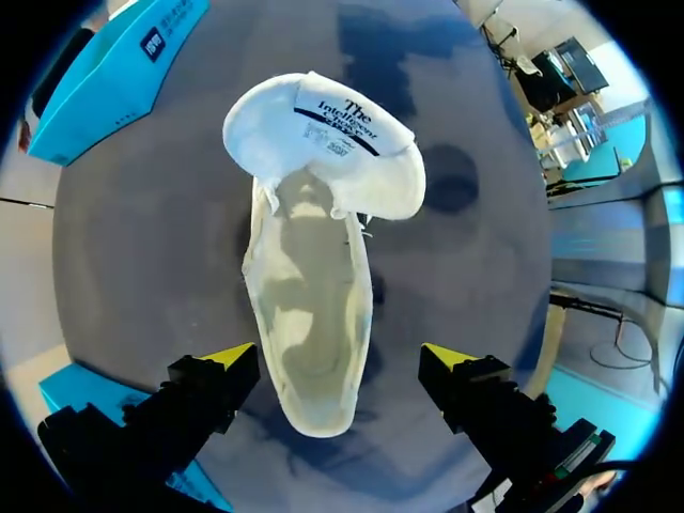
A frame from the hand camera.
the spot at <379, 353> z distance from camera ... 234 millimeters
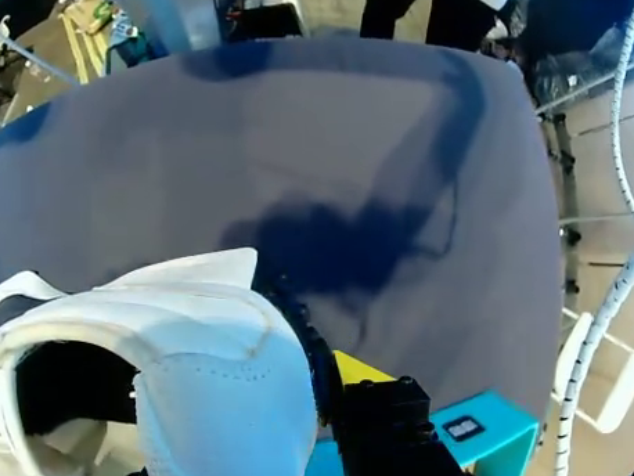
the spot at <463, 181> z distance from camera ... 425 millimeters
